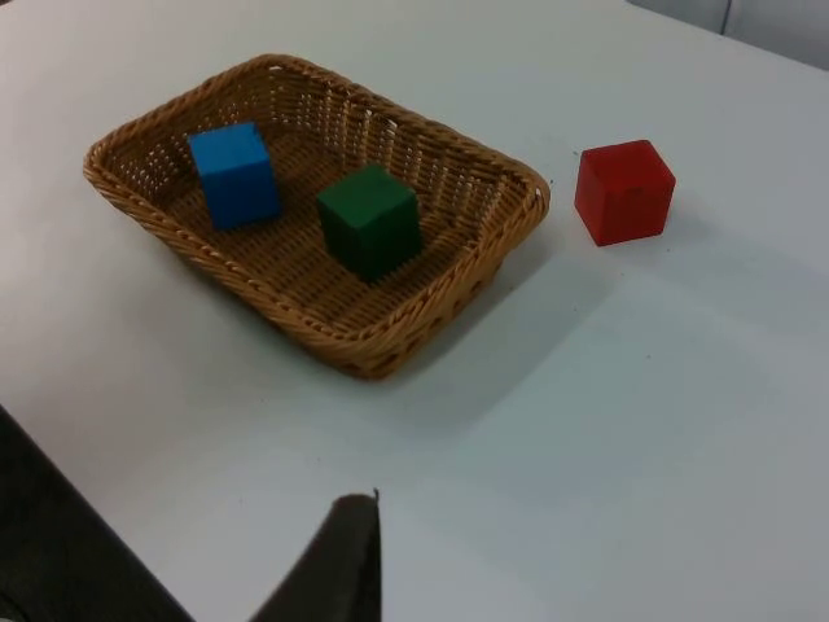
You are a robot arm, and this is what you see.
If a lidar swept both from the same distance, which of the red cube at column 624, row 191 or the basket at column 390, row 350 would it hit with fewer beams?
the red cube

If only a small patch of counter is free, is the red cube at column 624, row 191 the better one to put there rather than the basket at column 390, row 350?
yes

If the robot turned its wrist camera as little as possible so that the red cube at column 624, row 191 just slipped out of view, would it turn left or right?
left

